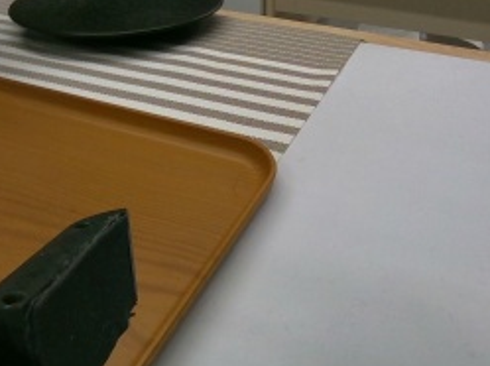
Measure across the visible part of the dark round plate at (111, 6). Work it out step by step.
Real span: about 20.4 cm
Opposite edges: (8, 13), (223, 0)
Span in the image = sqrt((223 - 8)^2 + (13 - 0)^2) = 215 px
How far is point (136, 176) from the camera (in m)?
0.239
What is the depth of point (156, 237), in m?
0.203
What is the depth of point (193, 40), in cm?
41.3
